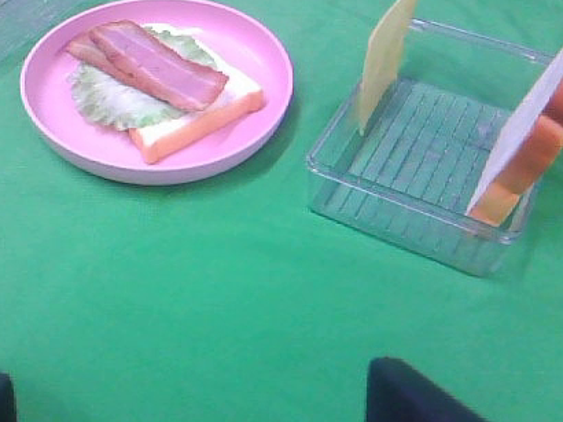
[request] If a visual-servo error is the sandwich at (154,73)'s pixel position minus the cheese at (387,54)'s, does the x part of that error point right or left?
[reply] left
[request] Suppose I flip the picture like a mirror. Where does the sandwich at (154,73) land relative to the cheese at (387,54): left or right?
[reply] right
